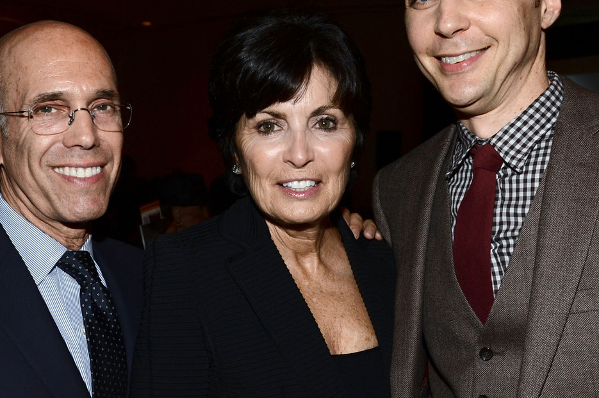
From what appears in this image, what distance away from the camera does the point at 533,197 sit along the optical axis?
55.3 inches

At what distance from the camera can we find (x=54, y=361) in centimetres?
143

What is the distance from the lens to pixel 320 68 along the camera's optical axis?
1743mm

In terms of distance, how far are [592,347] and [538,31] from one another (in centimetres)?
61

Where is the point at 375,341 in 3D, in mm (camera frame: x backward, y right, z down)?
(-1743, 164, 308)

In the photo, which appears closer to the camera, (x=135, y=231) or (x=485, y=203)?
(x=485, y=203)

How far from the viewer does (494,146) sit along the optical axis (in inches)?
59.5

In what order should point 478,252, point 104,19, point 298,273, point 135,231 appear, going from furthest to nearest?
point 104,19
point 135,231
point 298,273
point 478,252

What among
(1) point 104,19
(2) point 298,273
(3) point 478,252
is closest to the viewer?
(3) point 478,252

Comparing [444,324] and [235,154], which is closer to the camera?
[444,324]

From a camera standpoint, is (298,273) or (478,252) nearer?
(478,252)

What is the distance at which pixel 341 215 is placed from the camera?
1.94m

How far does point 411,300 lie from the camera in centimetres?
152

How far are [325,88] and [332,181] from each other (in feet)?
0.64

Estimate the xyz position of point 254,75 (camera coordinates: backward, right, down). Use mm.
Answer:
(-1701, -90, -246)

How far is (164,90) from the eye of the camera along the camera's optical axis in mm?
14745

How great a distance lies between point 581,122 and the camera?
1.40 meters

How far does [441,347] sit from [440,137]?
0.51 metres

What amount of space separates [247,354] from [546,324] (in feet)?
1.86

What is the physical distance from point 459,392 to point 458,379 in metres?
0.02

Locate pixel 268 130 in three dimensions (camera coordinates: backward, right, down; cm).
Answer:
(-174, -6, -14)

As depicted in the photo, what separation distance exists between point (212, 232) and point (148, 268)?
0.18 m

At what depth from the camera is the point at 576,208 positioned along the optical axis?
131 cm
